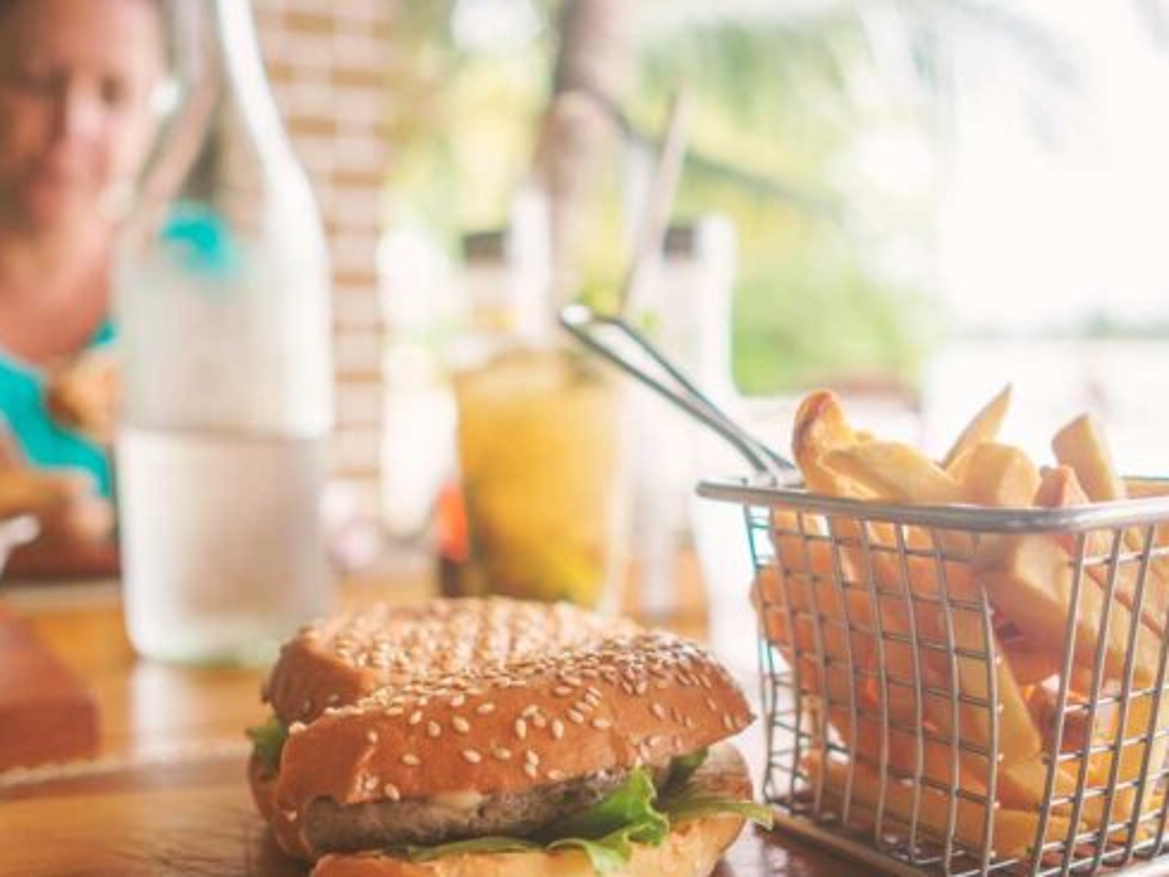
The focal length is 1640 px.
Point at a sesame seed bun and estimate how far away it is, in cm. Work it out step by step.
Location: (505, 730)
Opposite edges: (252, 782), (730, 682)
Span in the image = sqrt((730 - 252)^2 + (782 - 682)^2) = 488 px
Real span ≈ 10.5 cm
Depth = focal length * real span / span in the image = 1640 * 10.5 / 488 = 35.3 cm
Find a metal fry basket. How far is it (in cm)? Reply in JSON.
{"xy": [976, 670], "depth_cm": 33.9}
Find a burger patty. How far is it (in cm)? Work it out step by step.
Location: (457, 816)
Opposite edges: (309, 835), (663, 787)
Span in the image = sqrt((663 - 309)^2 + (835 - 787)^2) = 357 px
Real span ≈ 7.7 cm
Depth = focal length * real span / span in the image = 1640 * 7.7 / 357 = 35.4 cm
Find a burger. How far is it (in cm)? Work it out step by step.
Location: (498, 773)
Opposite edges: (249, 777), (742, 768)
Span in the image = sqrt((742 - 249)^2 + (777 - 768)^2) = 493 px
Real span ≈ 10.6 cm
Depth = focal length * real span / span in the image = 1640 * 10.6 / 493 = 35.3 cm
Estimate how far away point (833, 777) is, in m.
0.391
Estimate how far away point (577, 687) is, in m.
0.359
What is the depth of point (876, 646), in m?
0.361
